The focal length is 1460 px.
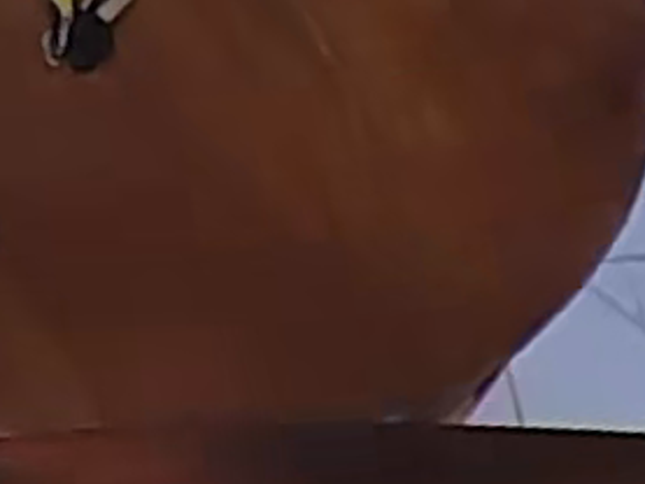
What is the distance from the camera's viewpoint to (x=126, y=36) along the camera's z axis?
2.402 feet

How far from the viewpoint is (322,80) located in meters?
0.733

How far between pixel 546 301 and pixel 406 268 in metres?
0.067

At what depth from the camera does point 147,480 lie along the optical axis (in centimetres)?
45.2

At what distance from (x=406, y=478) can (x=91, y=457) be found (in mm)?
107

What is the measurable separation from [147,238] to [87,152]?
0.207 feet

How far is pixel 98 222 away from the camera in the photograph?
67.5 cm

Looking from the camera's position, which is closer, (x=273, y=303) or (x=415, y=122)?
(x=273, y=303)

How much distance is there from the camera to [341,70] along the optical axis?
28.95 inches

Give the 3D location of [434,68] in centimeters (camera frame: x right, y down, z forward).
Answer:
(5.6, -8.8, 74.8)

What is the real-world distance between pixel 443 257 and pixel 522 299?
4.0 cm

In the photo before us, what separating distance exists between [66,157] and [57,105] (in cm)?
3.0

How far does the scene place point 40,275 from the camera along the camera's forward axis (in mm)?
660

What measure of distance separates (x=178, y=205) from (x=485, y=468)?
0.232 metres

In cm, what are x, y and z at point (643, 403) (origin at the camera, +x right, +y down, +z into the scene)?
(28.4, 14.4, 133.7)

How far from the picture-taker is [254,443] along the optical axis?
479 mm

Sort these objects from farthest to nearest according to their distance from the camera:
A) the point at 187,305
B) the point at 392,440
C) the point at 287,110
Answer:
1. the point at 287,110
2. the point at 187,305
3. the point at 392,440

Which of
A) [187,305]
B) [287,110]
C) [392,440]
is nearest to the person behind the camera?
[392,440]

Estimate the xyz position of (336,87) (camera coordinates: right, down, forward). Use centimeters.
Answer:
(0.7, -7.7, 73.1)

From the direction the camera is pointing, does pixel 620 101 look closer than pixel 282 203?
No

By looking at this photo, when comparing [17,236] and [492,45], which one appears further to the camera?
[492,45]

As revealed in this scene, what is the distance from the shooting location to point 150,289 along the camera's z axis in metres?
0.650

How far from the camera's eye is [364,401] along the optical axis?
0.666m
